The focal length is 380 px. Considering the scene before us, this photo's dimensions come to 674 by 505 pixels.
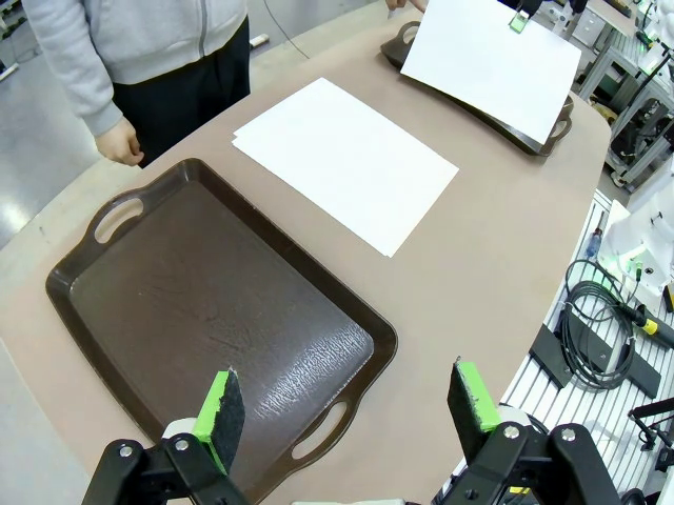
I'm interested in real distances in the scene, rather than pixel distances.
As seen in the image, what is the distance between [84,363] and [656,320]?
1073mm

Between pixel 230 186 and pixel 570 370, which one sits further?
pixel 570 370

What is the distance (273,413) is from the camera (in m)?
0.401

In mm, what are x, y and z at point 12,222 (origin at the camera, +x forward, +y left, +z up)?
(1330, 1538, 168)

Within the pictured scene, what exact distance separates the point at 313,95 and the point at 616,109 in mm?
2434

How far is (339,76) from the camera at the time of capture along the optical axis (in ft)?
2.157

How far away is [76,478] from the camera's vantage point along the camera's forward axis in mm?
962

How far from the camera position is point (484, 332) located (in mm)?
478

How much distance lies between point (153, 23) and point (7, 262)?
1.458m

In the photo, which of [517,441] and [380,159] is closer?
[517,441]

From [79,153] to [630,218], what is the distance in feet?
7.036

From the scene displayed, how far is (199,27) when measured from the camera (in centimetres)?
56.6

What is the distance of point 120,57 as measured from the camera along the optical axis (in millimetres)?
521

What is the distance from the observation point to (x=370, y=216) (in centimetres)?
53.1

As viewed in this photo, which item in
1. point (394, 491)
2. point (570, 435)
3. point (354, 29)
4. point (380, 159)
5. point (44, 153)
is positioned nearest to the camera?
point (570, 435)

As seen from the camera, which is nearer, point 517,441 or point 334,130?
point 517,441

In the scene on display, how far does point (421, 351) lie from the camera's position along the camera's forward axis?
1.501ft

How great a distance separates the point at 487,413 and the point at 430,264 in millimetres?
417

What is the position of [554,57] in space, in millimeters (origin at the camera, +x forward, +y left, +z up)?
(533, -387, 357)

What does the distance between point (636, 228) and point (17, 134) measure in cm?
268.3

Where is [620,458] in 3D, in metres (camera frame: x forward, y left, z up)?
(0.543, -0.581, -0.410)

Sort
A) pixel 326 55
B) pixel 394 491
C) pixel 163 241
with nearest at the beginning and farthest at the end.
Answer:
pixel 394 491 → pixel 163 241 → pixel 326 55

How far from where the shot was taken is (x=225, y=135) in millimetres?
566
